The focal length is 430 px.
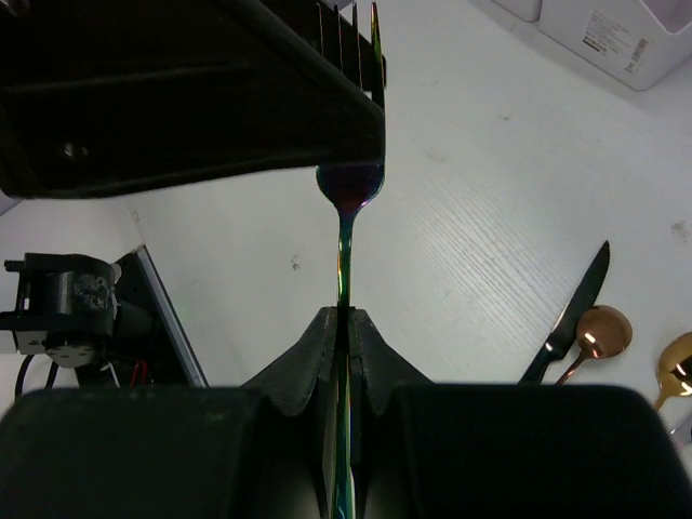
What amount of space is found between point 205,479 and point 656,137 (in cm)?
50.6

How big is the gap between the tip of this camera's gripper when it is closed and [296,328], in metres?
0.280

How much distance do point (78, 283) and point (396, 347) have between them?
276 millimetres

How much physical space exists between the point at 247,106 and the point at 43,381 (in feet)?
1.675

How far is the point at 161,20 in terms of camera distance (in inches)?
3.43

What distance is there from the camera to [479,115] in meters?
0.462

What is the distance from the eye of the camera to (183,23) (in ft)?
0.287

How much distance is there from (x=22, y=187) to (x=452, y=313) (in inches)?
13.75

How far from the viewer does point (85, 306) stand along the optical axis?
1.124ft

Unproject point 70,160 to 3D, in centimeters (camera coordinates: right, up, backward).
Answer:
(-6.0, 2.2, -9.4)

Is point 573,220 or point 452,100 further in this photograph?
point 452,100

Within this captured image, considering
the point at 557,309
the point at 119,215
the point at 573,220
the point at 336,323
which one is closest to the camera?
the point at 336,323

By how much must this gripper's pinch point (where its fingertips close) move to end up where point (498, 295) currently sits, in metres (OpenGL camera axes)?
(0.142, -0.014, -0.237)

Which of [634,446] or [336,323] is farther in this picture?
[336,323]

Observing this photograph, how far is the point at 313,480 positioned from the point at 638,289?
0.394 m

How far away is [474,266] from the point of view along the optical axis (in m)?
0.402

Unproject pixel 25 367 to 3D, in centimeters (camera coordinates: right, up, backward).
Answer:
(-35.3, -12.2, -46.9)

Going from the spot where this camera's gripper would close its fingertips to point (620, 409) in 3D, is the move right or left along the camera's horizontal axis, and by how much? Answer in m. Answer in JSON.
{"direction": "right", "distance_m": 0.022}

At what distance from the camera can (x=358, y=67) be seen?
15.1cm

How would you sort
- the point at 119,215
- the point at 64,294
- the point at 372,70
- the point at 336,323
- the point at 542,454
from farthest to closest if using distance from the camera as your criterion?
the point at 119,215, the point at 64,294, the point at 372,70, the point at 336,323, the point at 542,454

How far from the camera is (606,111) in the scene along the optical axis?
42.7cm

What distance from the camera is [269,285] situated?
446mm

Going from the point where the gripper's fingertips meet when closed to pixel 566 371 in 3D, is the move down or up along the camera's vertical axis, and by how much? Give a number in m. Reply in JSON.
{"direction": "down", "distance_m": 0.073}

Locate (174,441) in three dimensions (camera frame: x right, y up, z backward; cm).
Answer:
(-1.2, -1.4, -3.1)

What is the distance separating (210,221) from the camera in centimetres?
49.6

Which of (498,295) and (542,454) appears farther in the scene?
(498,295)
